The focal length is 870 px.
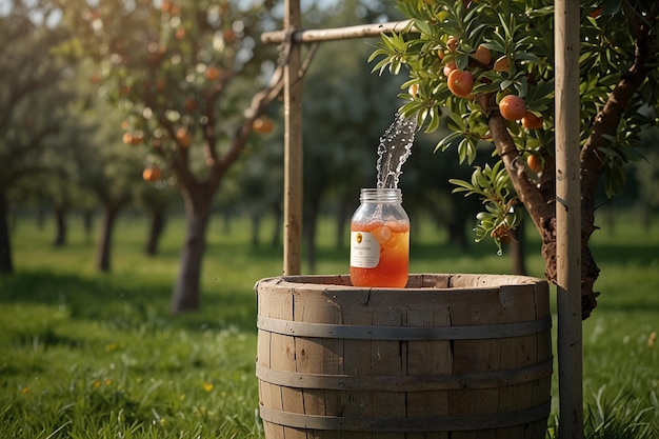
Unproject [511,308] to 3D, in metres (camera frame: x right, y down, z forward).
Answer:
(0.67, 0.33, 3.23)

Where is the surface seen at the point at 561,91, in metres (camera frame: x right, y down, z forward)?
(0.91, -0.50, 3.43)

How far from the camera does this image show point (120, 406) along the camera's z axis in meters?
4.91

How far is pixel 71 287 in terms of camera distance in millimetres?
14188

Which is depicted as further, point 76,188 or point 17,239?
point 17,239

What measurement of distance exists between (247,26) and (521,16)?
6806 mm

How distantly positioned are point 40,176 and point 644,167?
14.0 metres

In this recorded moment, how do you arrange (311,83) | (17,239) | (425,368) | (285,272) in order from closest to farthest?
(425,368) < (285,272) < (311,83) < (17,239)

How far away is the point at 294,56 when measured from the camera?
514 cm

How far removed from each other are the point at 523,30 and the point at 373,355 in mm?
1574

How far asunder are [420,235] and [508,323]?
142 ft

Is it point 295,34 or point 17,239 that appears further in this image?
point 17,239

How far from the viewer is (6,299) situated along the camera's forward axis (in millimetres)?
11734

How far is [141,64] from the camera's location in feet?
31.7

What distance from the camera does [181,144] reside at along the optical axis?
387 inches

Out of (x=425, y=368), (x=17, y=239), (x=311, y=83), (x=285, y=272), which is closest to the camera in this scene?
(x=425, y=368)

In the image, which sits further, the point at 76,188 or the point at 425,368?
the point at 76,188

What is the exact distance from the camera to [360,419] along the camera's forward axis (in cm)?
316

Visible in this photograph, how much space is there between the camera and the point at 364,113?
17.3m

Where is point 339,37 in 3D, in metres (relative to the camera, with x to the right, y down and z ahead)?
(0.05, -1.00, 4.80)

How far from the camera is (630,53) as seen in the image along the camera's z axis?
3859mm

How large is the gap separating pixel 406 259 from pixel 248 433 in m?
1.34

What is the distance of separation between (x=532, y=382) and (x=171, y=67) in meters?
6.93
